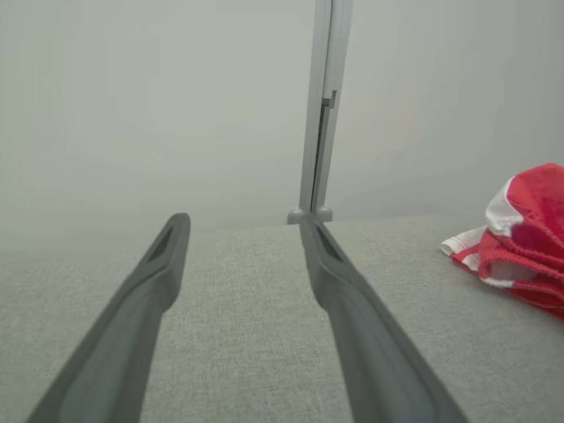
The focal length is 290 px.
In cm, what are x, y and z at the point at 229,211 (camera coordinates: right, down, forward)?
(-12.3, -0.2, 66.9)

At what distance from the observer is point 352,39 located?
1.827 ft

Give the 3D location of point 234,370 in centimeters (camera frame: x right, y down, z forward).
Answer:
(-3.2, 10.6, 19.3)

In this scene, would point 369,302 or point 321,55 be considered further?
point 321,55

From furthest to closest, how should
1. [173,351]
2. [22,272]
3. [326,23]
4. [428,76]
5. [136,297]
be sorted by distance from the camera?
[428,76], [326,23], [22,272], [173,351], [136,297]

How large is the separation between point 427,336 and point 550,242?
137 millimetres

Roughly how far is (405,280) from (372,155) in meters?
0.458

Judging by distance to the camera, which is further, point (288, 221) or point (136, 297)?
point (288, 221)

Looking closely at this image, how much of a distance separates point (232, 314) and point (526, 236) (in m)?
0.266

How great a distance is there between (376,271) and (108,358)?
10.83 inches

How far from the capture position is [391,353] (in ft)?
0.212

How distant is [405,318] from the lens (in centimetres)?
24.1

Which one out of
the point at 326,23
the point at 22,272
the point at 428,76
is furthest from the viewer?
the point at 428,76

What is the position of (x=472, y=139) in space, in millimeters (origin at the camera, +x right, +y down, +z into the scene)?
(455, -174, 724)

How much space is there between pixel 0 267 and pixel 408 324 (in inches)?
16.39

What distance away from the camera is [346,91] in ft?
1.979

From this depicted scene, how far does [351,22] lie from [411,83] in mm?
186

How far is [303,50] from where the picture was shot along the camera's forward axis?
546 mm

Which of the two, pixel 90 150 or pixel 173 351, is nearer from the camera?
pixel 173 351

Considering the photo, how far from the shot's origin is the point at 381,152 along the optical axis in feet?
2.260

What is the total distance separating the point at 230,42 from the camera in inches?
20.06

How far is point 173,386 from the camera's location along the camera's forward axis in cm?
18.1

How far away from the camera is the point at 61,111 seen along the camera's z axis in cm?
49.5
